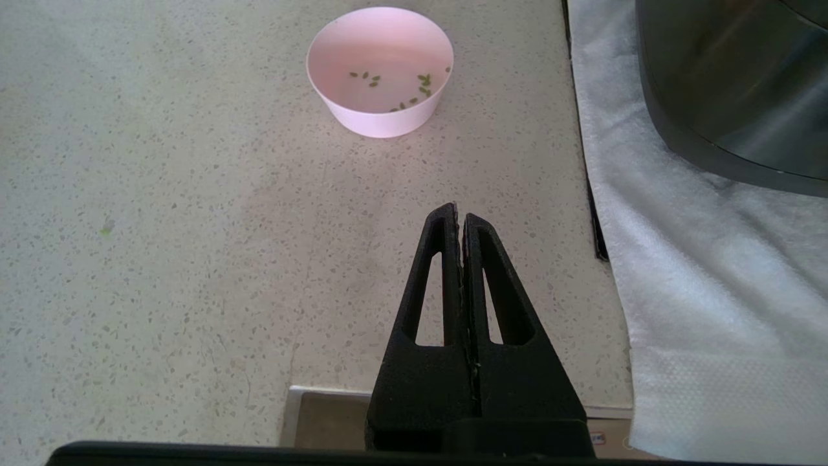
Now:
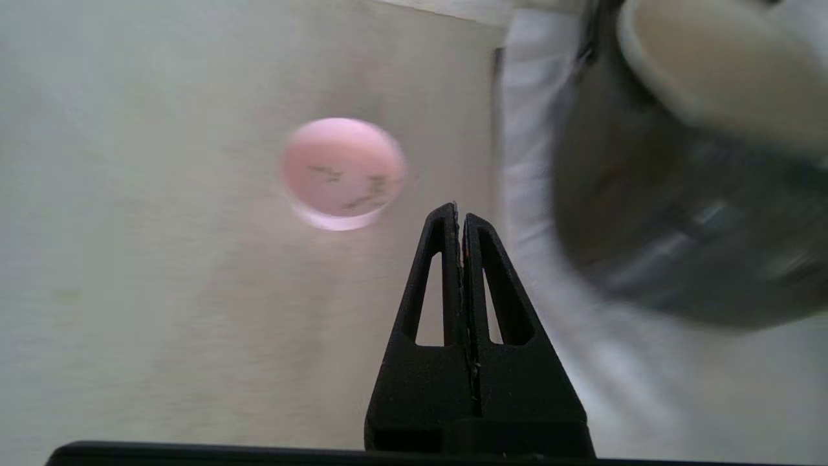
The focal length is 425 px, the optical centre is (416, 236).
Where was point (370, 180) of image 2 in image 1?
[414, 79]
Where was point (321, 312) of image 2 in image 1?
[372, 229]
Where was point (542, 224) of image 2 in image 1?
[631, 106]
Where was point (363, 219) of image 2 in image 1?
[410, 123]
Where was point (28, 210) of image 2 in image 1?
[63, 152]
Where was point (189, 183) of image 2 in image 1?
[217, 107]
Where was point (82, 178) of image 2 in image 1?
[111, 115]
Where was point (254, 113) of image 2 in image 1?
[280, 26]
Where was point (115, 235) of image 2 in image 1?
[147, 168]
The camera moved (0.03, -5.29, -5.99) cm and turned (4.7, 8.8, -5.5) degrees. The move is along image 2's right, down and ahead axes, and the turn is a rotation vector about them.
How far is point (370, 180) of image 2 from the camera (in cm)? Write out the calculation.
Same point in image 1: (414, 79)
Lens distortion: small
Without the rotation = (414, 79) rotated by (-4.7, -8.8, 5.5) degrees = (362, 114)
Disparity in y = 114 - 180 = -66 px
Pixels from centre = 114 - 236 = -122 px
Depth = (focal length * move down - pixels from centre * move ahead) / disparity = (425 * (-5.29) - (-122) * (-5.99)) / (-66) = (-2248.25 - 730.78) / (-66) = -2979.03 / (-66) = 45.1 cm
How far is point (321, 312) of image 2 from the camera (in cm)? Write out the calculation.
Same point in image 1: (372, 229)
Lens distortion: small
Without the rotation = (372, 229) rotated by (-4.7, -8.8, 5.5) degrees = (304, 257)
Disparity in y = 257 - 312 = -55 px
Pixels from centre = 257 - 236 = 21 px
Depth = (focal length * move down - pixels from centre * move ahead) / disparity = (425 * (-5.29) - 21 * (-5.99)) / (-55) = (-2248.25 - (-125.79)) / (-55) = -2122.46 / (-55) = 38.6 cm
